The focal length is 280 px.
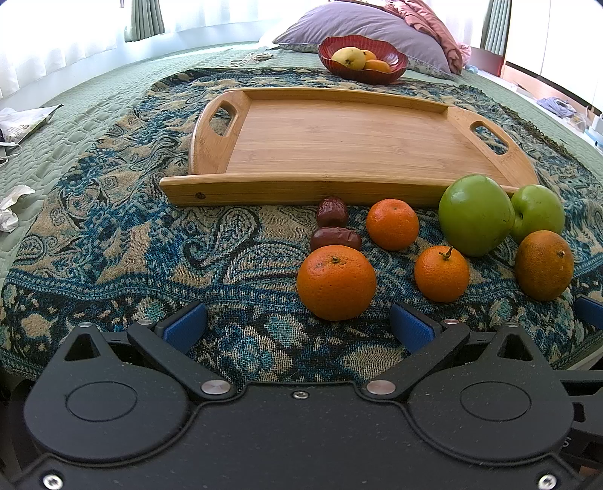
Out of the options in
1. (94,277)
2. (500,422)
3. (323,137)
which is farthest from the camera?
(323,137)

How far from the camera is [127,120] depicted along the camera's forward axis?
35.3 centimetres

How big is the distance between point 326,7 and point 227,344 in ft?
3.987

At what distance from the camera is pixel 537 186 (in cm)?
17.1

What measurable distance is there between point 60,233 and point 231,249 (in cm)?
16.5

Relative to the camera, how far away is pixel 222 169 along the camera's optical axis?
0.228 metres

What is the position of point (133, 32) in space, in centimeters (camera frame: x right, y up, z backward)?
(-94.4, 116.4, -105.6)

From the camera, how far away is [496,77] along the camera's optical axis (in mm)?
1167

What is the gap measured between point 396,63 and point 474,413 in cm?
71.2

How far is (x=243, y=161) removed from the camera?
0.241 metres

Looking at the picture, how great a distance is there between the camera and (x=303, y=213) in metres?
0.197

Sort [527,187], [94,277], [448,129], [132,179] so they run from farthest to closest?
[448,129], [132,179], [527,187], [94,277]

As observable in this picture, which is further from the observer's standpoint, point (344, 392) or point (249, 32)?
point (249, 32)

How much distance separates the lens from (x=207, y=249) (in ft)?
0.567

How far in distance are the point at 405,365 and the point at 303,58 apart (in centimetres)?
95.4

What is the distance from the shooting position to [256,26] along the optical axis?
1.305 metres

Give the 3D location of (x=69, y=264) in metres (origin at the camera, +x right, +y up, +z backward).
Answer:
(-0.177, -0.021, -0.161)

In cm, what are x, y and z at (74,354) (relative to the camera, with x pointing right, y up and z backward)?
(-7.4, -3.8, -6.4)

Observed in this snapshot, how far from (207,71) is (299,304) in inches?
24.76

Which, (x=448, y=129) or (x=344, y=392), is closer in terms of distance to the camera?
(x=344, y=392)

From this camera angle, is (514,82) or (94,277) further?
(514,82)

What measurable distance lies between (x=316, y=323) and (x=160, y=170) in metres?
0.198

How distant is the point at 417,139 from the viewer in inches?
11.57
